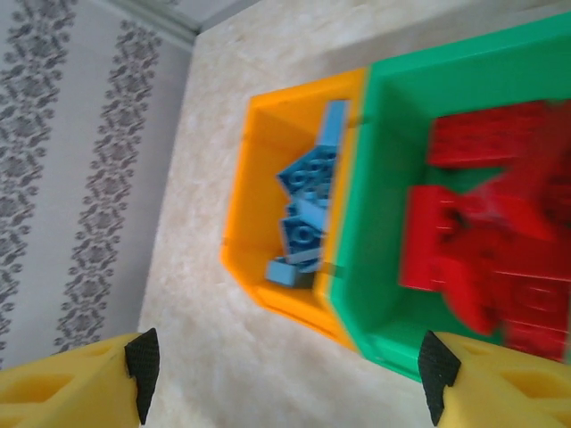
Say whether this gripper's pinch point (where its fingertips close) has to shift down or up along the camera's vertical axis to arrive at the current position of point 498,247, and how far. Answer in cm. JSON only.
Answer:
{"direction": "up", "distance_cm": 2.0}

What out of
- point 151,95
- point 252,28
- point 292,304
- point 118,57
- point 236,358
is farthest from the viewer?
point 151,95

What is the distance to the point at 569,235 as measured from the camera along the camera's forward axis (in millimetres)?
161

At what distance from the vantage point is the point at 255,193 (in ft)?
0.980

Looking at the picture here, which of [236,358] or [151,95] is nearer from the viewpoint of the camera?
[236,358]

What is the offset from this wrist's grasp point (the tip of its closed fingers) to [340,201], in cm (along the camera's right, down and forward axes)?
(3.2, -4.5, 11.6)

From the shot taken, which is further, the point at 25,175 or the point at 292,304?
the point at 25,175

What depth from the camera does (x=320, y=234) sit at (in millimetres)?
259

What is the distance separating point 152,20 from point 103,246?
396 millimetres

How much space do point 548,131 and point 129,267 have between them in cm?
63.8

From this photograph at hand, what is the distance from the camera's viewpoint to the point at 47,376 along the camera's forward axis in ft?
0.231

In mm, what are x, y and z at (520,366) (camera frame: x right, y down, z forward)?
(47, 30, 70)

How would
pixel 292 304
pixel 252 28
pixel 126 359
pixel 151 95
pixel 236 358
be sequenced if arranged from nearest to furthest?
pixel 126 359 < pixel 292 304 < pixel 236 358 < pixel 252 28 < pixel 151 95

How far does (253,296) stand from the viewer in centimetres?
30.9

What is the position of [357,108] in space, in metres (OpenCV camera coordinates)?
(0.043, -0.066, 0.210)

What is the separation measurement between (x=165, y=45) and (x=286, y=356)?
0.576 meters

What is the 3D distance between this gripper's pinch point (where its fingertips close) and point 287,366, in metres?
0.254

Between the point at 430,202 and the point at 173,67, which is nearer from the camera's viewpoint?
the point at 430,202

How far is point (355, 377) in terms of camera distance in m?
0.272

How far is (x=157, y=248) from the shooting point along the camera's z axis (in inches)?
22.86

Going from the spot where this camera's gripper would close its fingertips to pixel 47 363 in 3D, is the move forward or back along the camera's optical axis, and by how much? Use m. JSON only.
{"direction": "back", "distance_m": 0.021}

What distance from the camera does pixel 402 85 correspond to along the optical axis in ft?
0.660

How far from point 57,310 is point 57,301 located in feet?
0.050

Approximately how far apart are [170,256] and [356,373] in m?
0.359

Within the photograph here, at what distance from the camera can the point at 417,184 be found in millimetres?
234

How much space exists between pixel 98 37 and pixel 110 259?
1.208ft

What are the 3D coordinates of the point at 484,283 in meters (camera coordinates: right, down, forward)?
(0.102, 0.034, 0.179)
